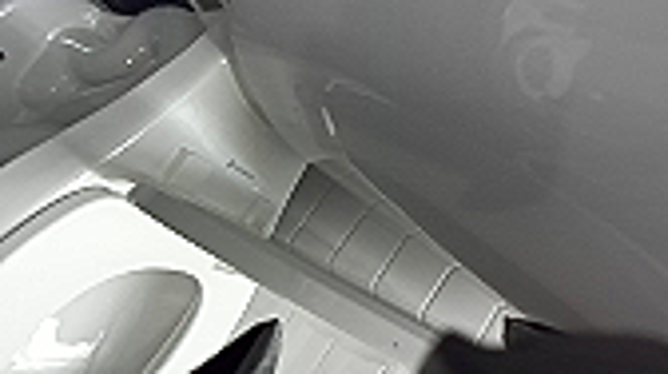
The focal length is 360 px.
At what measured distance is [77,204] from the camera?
266mm

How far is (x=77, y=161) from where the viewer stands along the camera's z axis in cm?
27.4

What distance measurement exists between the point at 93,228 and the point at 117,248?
1.37 inches

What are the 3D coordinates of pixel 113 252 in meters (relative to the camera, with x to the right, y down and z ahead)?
(-0.187, 0.049, 0.311)

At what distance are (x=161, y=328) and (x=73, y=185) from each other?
0.256 m

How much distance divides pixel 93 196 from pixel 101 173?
0.067ft

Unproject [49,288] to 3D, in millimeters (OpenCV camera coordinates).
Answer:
(-220, 73, 282)

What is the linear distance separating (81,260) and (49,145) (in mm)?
94

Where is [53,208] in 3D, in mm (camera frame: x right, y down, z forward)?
(-201, 9, 262)

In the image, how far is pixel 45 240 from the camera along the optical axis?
0.846ft

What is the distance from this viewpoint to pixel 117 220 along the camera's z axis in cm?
29.6

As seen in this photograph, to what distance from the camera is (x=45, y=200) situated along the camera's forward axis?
26.1 cm

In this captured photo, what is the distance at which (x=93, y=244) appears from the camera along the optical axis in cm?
29.0

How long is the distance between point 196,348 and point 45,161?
33.2 cm

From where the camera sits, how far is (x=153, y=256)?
1.146 ft

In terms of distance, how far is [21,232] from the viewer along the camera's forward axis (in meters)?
0.252

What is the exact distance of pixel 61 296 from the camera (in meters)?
0.295
